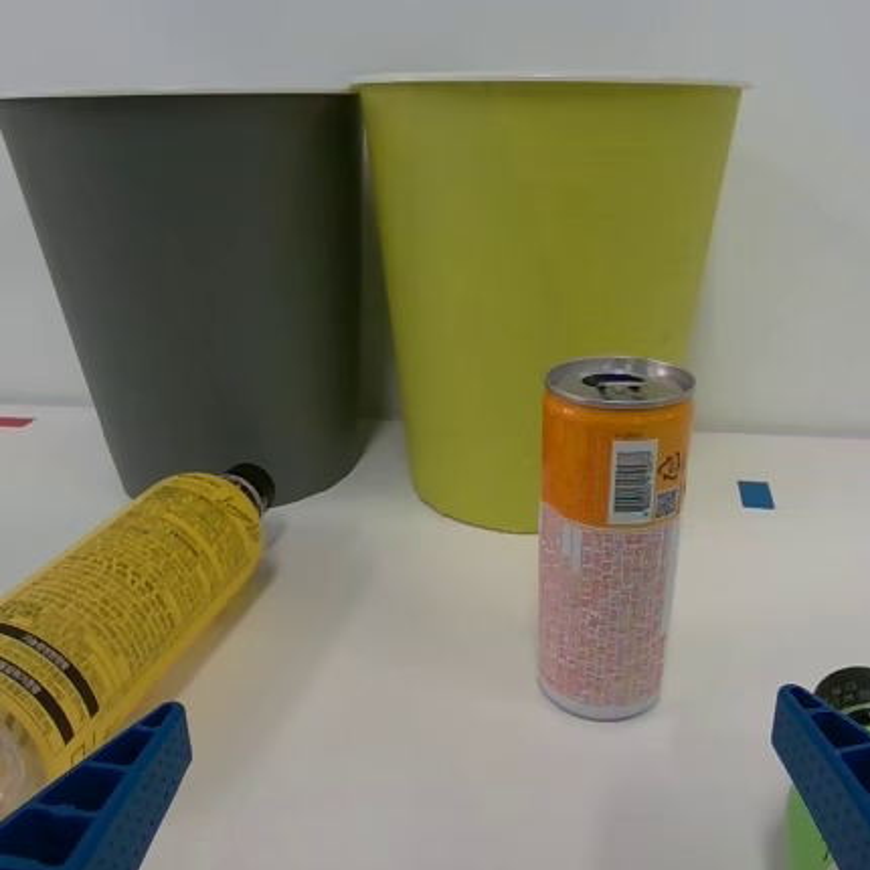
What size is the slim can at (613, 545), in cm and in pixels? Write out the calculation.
Actual size ≈ 13.9 cm
Opposite edges: (608, 721), (619, 359)
Size in pixels = √((619 - 608)² + (721 - 359)²) = 362 px
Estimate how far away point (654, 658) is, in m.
0.301
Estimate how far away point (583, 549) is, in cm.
27.8
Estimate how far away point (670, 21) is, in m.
0.477
